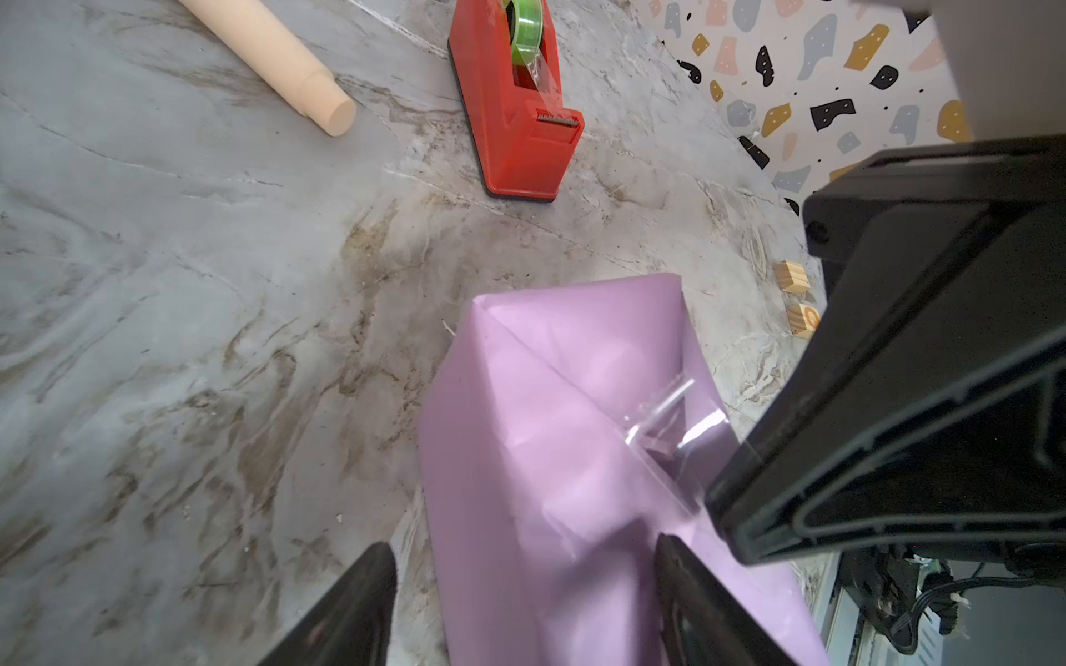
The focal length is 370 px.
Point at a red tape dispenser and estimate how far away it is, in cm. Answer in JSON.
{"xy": [501, 40], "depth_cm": 25.2}
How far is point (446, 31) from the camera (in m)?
0.328
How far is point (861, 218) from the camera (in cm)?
9.9
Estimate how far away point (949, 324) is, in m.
0.068
